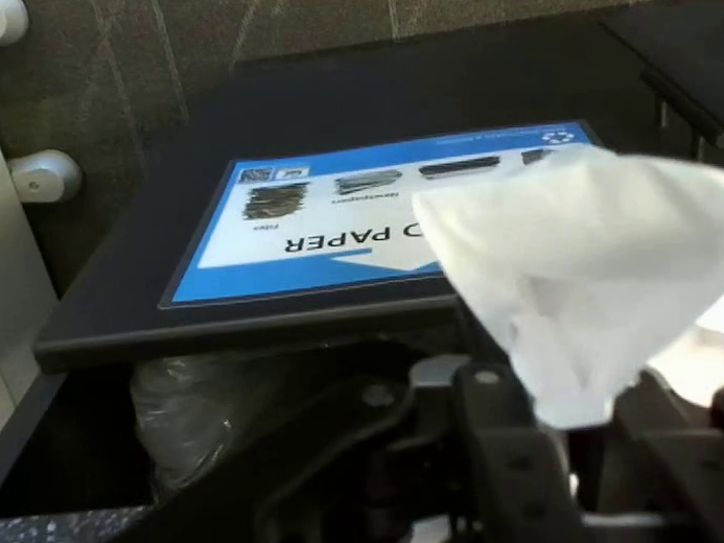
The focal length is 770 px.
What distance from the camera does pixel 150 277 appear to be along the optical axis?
0.48 m

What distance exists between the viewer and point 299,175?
589 millimetres

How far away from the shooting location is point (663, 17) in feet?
2.79

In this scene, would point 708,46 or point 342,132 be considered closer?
point 342,132

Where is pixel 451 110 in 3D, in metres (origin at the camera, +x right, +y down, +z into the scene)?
(0.080, -0.144, 0.678)

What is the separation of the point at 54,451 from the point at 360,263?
0.19 meters

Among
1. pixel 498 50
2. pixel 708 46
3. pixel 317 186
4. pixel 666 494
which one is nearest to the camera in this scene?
pixel 666 494

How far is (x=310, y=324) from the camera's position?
0.42 m

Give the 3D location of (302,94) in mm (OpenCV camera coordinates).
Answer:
(-62, -185, 792)

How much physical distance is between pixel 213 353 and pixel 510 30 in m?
0.64

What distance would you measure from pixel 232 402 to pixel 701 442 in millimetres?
445

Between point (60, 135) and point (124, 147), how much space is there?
0.09 meters

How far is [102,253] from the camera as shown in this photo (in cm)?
52.1

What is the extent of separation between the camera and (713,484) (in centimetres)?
9.4

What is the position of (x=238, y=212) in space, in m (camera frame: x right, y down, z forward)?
(-0.088, -0.042, 0.545)

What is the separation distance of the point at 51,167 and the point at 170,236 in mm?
619

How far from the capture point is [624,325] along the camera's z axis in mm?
128

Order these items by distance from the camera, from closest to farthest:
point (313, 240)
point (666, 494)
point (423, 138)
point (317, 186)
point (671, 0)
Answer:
1. point (666, 494)
2. point (313, 240)
3. point (317, 186)
4. point (423, 138)
5. point (671, 0)

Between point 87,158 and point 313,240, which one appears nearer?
point 313,240

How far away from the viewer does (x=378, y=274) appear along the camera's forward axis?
43.9 centimetres

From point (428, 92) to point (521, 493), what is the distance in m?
0.67

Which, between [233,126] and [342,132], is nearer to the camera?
[342,132]

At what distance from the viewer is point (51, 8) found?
3.205ft
